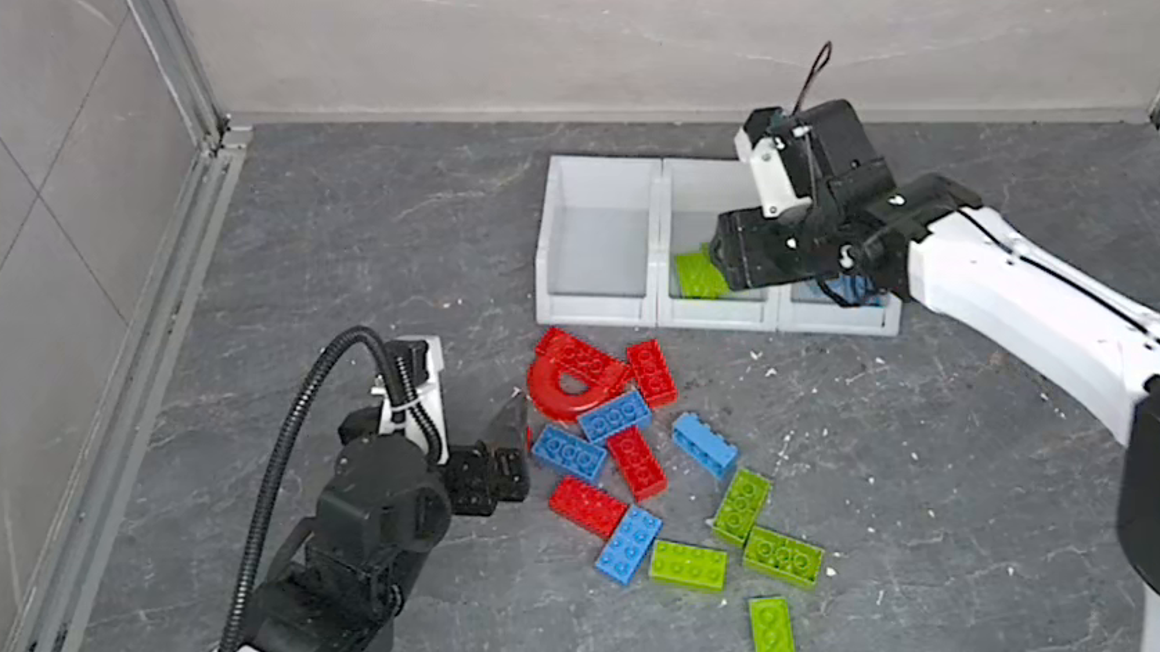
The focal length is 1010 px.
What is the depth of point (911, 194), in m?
0.68
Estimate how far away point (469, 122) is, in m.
1.24
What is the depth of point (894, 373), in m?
1.01
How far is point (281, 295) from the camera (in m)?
1.07
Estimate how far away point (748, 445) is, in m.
0.96
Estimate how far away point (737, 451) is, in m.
0.93
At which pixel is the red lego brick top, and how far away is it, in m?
(648, 360), 0.999 m
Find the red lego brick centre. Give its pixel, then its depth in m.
(627, 446), 0.936 m
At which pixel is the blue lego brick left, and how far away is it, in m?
(569, 454), 0.933 m
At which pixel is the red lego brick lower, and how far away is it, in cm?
(588, 505), 90.1 cm
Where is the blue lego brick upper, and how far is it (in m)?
(624, 411), 0.958 m
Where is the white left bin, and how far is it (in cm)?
(597, 260), 108.8 cm
